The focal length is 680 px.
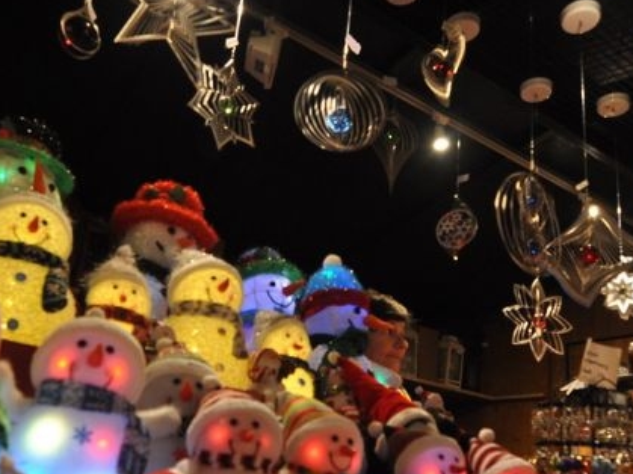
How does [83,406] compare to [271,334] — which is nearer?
[83,406]

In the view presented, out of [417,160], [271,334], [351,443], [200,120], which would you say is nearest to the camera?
[351,443]

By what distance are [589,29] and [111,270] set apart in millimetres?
1810

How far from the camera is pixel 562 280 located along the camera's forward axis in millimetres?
2575

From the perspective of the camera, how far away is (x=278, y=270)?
6.97ft

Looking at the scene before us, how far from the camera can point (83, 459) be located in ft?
3.11

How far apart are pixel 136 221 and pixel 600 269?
173cm

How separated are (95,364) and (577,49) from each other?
2.26 m

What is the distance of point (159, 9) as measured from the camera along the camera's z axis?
5.50 ft

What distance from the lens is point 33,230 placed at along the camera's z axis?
1339mm

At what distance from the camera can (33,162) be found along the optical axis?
163cm

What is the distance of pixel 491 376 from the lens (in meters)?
4.83

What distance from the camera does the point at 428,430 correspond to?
1349 millimetres

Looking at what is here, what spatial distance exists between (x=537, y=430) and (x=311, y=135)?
4.08 ft

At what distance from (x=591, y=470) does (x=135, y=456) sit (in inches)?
57.1

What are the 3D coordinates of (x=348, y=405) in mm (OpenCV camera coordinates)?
(72, 389, 1570)

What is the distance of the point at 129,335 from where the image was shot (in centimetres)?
104

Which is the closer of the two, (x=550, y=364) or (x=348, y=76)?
(x=348, y=76)

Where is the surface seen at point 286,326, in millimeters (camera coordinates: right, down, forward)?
(-79, 234, 1765)

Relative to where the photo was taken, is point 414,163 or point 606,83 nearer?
point 606,83

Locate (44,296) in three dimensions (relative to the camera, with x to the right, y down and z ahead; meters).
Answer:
(-0.53, 0.12, 1.32)

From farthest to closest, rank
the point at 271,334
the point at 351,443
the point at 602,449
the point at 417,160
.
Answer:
1. the point at 417,160
2. the point at 602,449
3. the point at 271,334
4. the point at 351,443

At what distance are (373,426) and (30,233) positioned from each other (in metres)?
0.79
